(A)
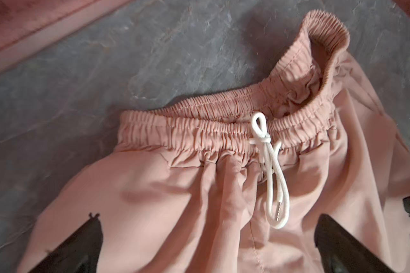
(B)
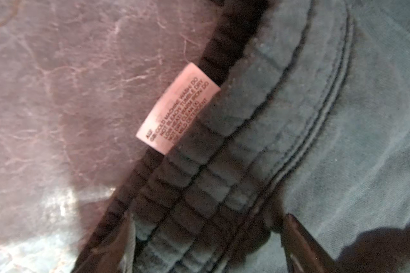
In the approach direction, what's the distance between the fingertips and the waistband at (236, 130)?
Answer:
0.012 m
